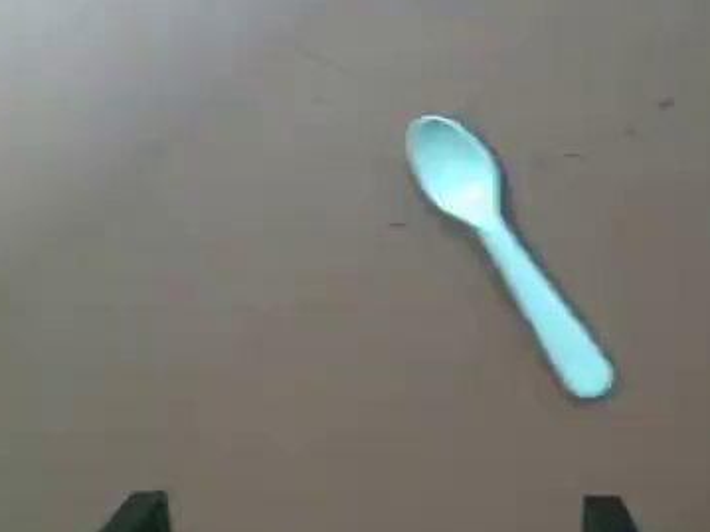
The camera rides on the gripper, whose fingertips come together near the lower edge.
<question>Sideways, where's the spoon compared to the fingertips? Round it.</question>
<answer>Right 0.04 m</answer>
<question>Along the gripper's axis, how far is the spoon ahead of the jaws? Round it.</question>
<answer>Roughly 0.21 m</answer>
